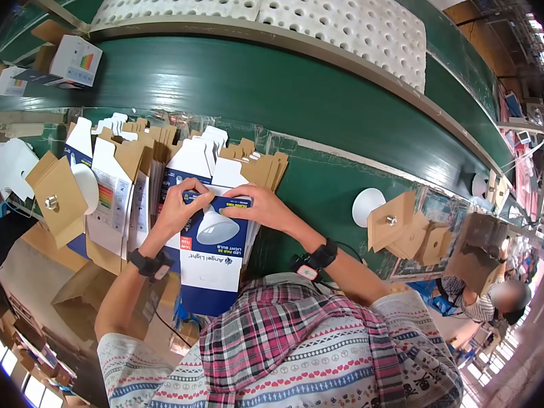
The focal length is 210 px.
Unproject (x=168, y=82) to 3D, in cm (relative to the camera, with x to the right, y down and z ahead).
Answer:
(-25.6, -29.6, 40.8)

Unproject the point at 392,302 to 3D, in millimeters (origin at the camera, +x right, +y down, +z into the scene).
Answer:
(195, 162, 272)

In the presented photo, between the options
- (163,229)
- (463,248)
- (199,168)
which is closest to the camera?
(163,229)

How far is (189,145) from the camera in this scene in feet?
1.414

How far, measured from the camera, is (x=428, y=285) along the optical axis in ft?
3.745

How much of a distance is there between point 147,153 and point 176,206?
0.139 meters

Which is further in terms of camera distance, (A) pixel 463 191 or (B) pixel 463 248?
(B) pixel 463 248

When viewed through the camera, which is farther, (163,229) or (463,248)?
(463,248)

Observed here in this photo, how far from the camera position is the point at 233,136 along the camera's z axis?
46.6cm

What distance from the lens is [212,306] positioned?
41.4 cm

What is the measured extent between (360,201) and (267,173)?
270mm

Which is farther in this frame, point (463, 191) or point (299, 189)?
point (463, 191)

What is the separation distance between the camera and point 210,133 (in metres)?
0.445

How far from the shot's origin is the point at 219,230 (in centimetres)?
36.6

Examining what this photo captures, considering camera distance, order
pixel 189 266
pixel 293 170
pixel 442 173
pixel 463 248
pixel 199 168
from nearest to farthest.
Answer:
pixel 189 266 < pixel 199 168 < pixel 293 170 < pixel 442 173 < pixel 463 248

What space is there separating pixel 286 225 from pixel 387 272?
0.549 metres

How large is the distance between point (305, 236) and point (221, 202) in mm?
156

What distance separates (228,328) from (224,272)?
0.166m

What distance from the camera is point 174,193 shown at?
335mm

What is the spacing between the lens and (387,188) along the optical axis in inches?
22.24

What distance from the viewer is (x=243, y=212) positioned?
35.1 cm

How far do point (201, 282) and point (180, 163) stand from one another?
26.3 cm

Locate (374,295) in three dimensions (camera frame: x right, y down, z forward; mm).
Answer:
(186, 168, 322)
